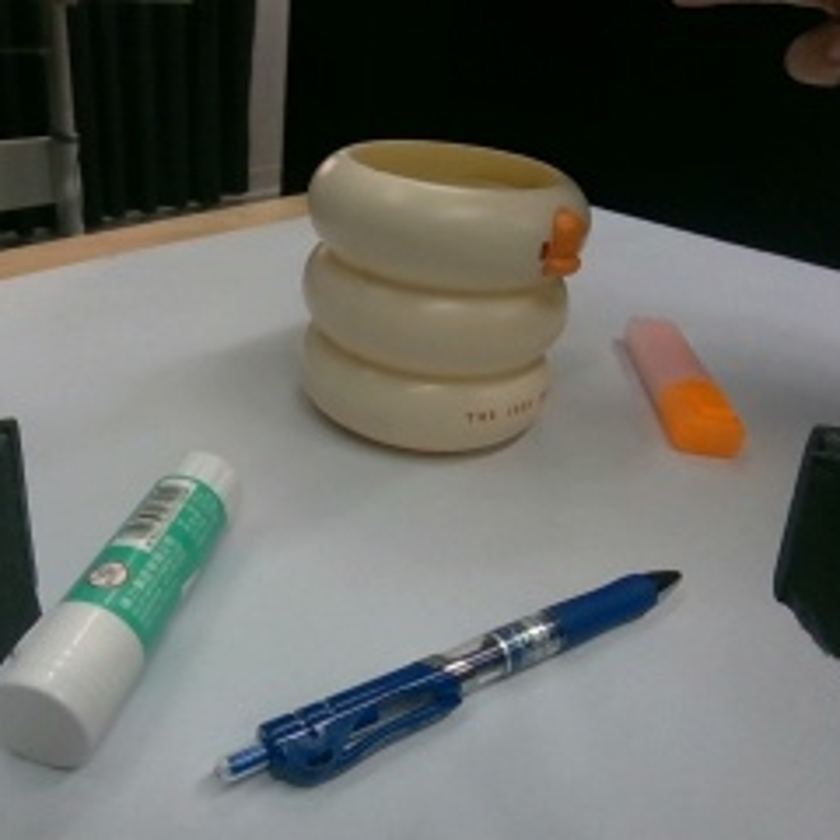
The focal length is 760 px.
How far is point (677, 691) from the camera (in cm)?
20.1
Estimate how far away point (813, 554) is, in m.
0.083
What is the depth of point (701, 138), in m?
1.065
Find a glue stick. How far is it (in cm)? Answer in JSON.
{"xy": [71, 670], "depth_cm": 16.2}
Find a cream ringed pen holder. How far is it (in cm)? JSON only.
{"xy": [449, 218], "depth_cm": 24.3}
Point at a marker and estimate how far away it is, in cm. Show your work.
Position in the image: (694, 411)
Opposite edges: (656, 403), (704, 374)
Apparent size = √((704 - 656)² + (403 - 374)²) = 56 px
True size ≈ 2.5 cm
Depth = focal length · true size / apparent size = 760 · 2.5 / 56 = 33.9 cm
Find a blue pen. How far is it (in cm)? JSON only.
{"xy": [320, 740], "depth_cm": 17.0}
